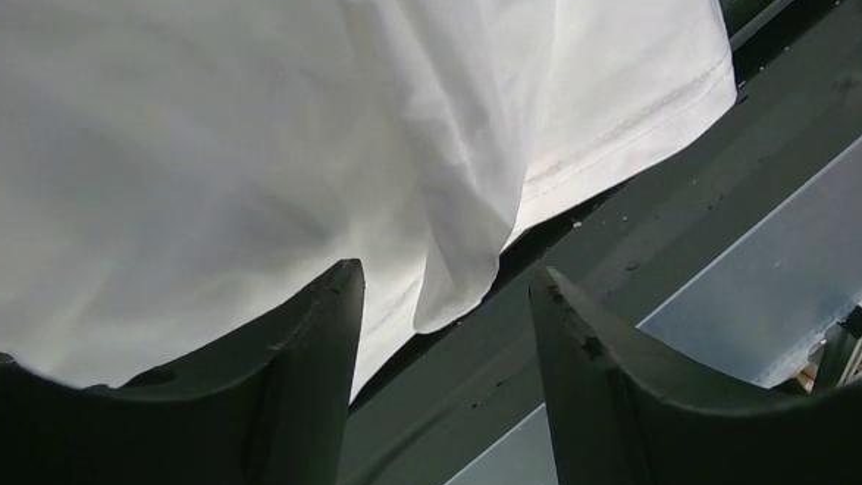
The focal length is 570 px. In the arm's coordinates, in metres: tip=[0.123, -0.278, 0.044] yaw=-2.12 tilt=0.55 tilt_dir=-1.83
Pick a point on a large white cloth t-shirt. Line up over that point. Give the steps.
Large white cloth t-shirt: pixel (270, 62)
Spot straight below the gripper: (447, 278)
Gap right in the picture ~ -0.028 m
Gap up in the picture ~ 0.055 m
Picture right, in the arm's axes = (cos(yaw), sin(yaw)) = (cos(-2.12), sin(-2.12)) = (-0.522, -0.853)
Picture up, in the arm's axes = (-sin(yaw), cos(yaw)) = (0.853, -0.522)
Move = gap right * picture right + gap up * picture up = -0.028 * (-0.522, -0.853) + 0.055 * (0.853, -0.522) = (0.062, -0.005) m
New position = tip + move = (0.123, -0.278) + (0.062, -0.005) = (0.185, -0.283) m
Length of the move = sqrt(0.062**2 + (-0.005)**2) = 0.062 m
Lined up before the move (within 0.02 m)? 0.062 >= 0.02, so no
